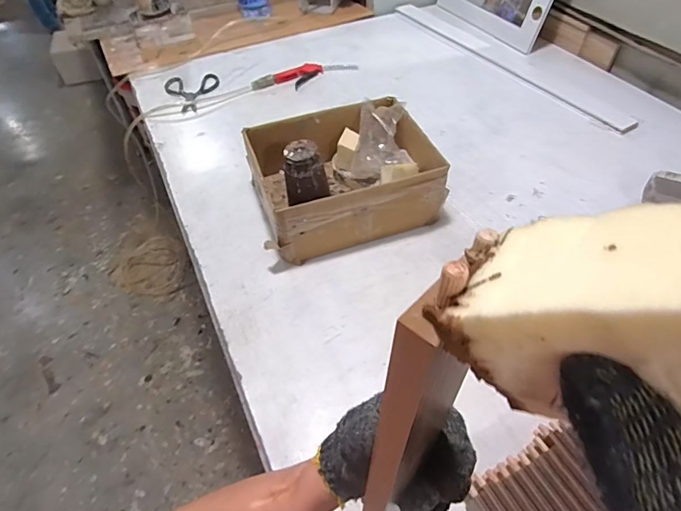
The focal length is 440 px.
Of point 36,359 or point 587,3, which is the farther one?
point 36,359

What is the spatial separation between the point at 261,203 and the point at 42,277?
1.58 metres

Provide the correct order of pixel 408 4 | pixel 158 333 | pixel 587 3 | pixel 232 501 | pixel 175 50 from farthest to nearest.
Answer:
pixel 158 333 → pixel 408 4 → pixel 175 50 → pixel 587 3 → pixel 232 501

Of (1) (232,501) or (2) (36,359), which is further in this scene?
(2) (36,359)

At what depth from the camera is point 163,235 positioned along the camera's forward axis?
6.478 ft

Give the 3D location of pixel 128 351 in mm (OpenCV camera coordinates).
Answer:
(-810, 366, 1686)

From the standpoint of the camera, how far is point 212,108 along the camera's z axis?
3.776ft

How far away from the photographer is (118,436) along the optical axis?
146.8 centimetres

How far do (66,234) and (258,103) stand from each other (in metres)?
1.48

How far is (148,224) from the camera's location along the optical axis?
1998 mm

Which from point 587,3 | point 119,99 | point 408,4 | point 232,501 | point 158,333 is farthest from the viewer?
point 119,99

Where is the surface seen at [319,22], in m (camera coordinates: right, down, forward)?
(-0.069, -0.774, 1.469)

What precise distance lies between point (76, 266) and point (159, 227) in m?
0.41

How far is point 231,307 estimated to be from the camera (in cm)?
73.5

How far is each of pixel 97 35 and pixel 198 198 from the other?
0.95 metres

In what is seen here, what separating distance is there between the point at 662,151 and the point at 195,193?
101.7 cm

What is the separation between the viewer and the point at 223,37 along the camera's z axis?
1399 millimetres

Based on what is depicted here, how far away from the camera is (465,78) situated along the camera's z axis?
117.8 centimetres

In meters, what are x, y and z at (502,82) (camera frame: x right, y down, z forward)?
(0.428, -0.455, 1.155)

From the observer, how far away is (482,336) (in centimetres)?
13.0

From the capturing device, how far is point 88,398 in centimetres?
156.2

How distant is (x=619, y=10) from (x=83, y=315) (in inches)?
81.88
